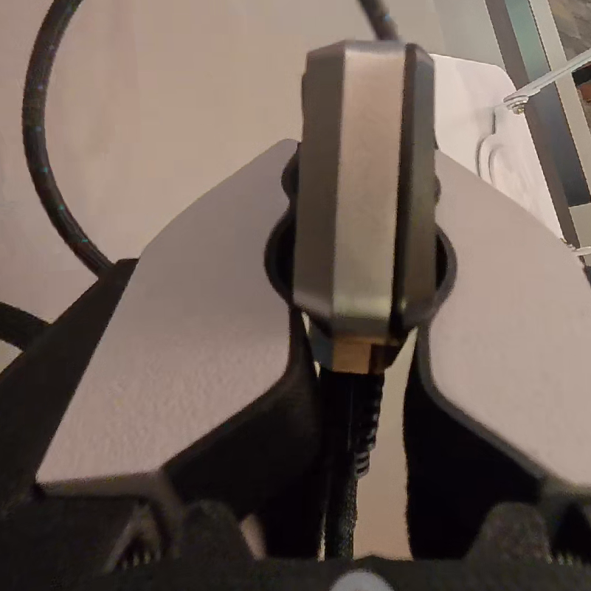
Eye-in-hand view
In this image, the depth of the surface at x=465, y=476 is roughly 2.9 in.
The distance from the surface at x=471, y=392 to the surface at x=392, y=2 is 17.0 in.
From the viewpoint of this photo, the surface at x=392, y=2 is 16.9 in away.
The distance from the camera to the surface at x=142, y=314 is 3.4 in.
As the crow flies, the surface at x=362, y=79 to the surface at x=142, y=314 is 1.7 in.
